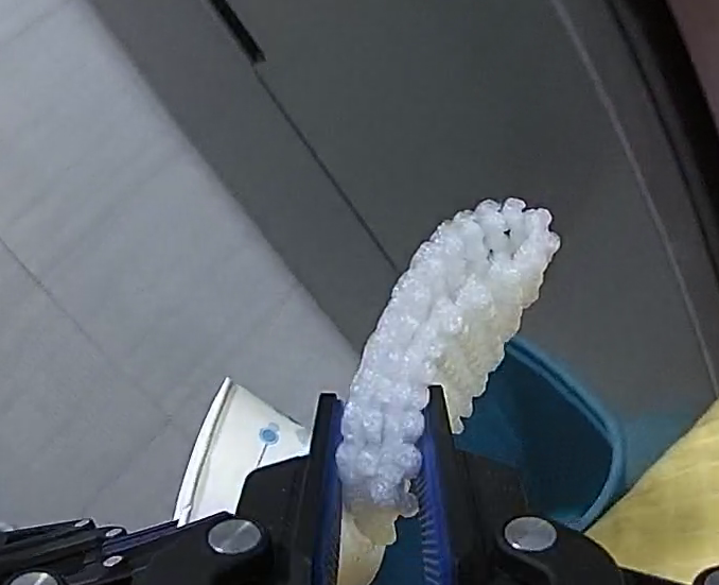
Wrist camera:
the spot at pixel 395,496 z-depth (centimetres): 11.0
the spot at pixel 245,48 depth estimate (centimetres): 86.7
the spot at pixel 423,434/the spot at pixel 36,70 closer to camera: spot at pixel 423,434
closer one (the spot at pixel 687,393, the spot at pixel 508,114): spot at pixel 508,114
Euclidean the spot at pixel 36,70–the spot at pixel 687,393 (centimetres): 124.2
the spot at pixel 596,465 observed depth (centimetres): 35.0
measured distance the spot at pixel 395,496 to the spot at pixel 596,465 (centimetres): 28.0
